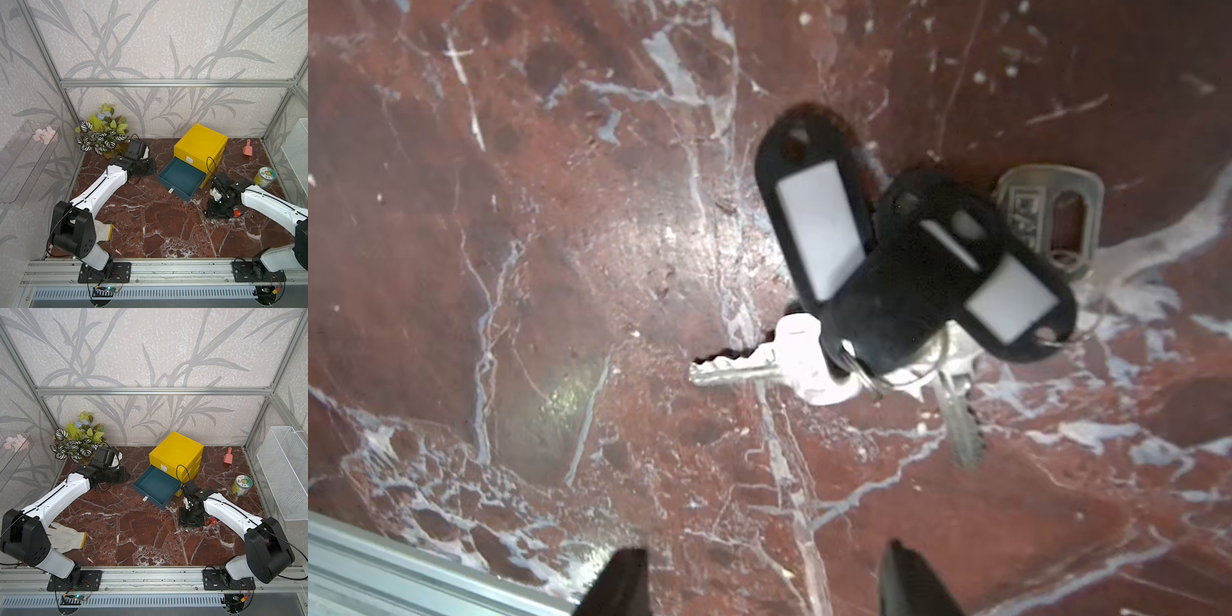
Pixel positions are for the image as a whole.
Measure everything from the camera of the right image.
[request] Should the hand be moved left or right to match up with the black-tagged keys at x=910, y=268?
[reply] right
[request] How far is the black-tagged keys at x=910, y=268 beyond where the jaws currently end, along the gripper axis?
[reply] approx. 47 millimetres
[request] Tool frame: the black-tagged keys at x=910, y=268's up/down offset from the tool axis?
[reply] 32 millimetres up
